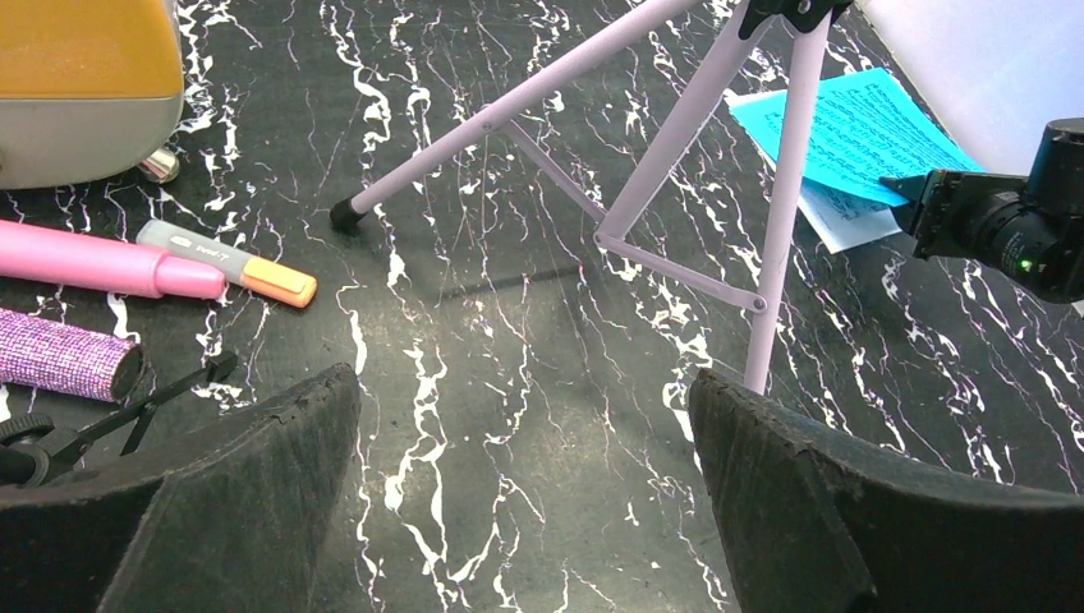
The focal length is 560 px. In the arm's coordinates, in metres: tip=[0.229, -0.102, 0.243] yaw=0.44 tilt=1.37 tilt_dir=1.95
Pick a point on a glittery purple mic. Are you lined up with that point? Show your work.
Glittery purple mic: at (61, 358)
Where the gripper would land if lowered vertically: (430, 505)
Error right in the image ≈ -0.210 m
Error up in the image ≈ 0.063 m
Image right, in the arm's axes = (cos(yaw), sin(yaw)) = (cos(0.44), sin(0.44)) = (0.905, 0.426)
Image up, in the arm's axes = (-sin(yaw), cos(yaw)) = (-0.426, 0.905)
Move = error right × image right + error up × image up = -0.210 × (0.905, 0.426) + 0.063 × (-0.426, 0.905) = (-0.217, -0.032) m
Target = tip + move = (0.229, -0.102) + (-0.217, -0.032) = (0.012, -0.134) m
Length of the move = √((-0.217)² + (-0.032)²) = 0.219 m
Lined up (within 0.02 m)? 0.219 ≥ 0.02, so no
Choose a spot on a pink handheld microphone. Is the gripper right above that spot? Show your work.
Pink handheld microphone: at (50, 256)
Where the gripper would land if lowered vertically: (430, 505)
Error right in the image ≈ -0.240 m
Error up in the image ≈ 0.129 m
Image right, in the arm's axes = (cos(yaw), sin(yaw)) = (cos(0.44), sin(0.44)) = (0.905, 0.426)
Image up, in the arm's axes = (-sin(yaw), cos(yaw)) = (-0.426, 0.905)
Move = error right × image right + error up × image up = -0.240 × (0.905, 0.426) + 0.129 × (-0.426, 0.905) = (-0.272, 0.015) m
Target = tip + move = (0.229, -0.102) + (-0.272, 0.015) = (-0.043, -0.087) m
Length of the move = √((-0.272)² + 0.015²) = 0.272 m
Lined up (within 0.02 m)? 0.272 ≥ 0.02, so no
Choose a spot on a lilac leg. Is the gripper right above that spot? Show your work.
Lilac leg: at (807, 58)
Where the gripper would land if lowered vertically: (430, 505)
Error right in the image ≈ 0.126 m
Error up in the image ≈ 0.160 m
Image right, in the arm's axes = (cos(yaw), sin(yaw)) = (cos(0.44), sin(0.44)) = (0.905, 0.426)
Image up, in the arm's axes = (-sin(yaw), cos(yaw)) = (-0.426, 0.905)
Move = error right × image right + error up × image up = 0.126 × (0.905, 0.426) + 0.160 × (-0.426, 0.905) = (0.046, 0.198) m
Target = tip + move = (0.229, -0.102) + (0.046, 0.198) = (0.275, 0.096) m
Length of the move = √(0.046² + 0.198²) = 0.203 m
Lined up (within 0.02 m)? 0.203 ≥ 0.02, so no
